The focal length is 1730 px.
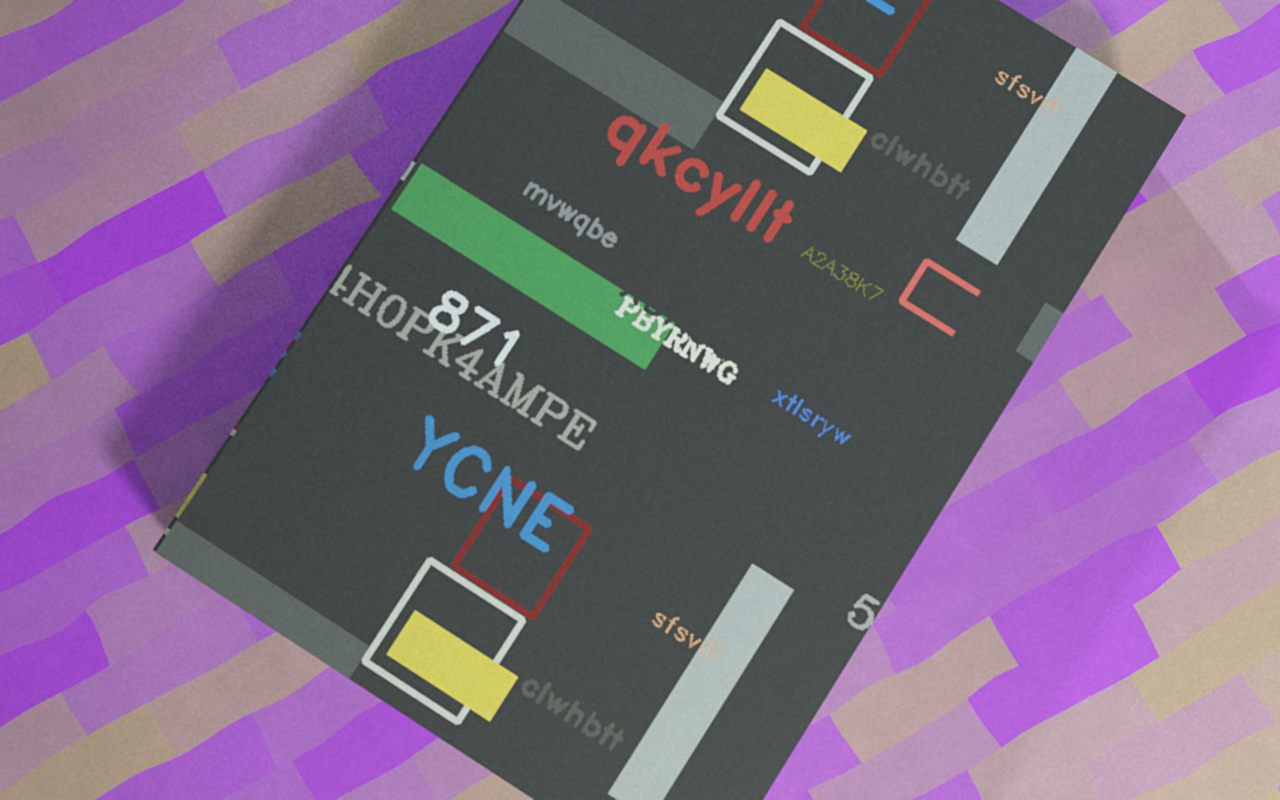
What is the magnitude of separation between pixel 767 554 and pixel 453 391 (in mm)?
67

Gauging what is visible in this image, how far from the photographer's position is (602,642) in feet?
1.05

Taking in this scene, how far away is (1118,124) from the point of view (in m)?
0.33

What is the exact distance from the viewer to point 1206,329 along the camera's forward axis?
1.147 feet

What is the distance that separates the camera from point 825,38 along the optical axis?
0.33 meters

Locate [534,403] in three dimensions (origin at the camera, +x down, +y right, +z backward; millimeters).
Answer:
(1, -20, -326)

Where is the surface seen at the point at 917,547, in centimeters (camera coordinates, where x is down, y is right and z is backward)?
(2.8, 5.2, -32.3)

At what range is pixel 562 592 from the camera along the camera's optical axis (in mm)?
322

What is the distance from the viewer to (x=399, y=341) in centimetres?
32.7

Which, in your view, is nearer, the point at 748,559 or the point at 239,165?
the point at 748,559

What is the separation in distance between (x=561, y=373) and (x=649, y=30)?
2.71 inches

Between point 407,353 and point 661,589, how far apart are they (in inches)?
2.57

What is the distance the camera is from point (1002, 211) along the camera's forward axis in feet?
1.08

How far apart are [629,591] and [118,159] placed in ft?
0.45

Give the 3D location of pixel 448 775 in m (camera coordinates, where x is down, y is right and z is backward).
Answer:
(0.074, -0.038, -0.339)

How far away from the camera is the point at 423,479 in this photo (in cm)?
32.4

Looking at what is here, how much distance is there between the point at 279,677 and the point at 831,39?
0.542ft

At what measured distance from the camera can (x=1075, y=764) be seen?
34.0 cm

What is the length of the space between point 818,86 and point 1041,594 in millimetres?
110
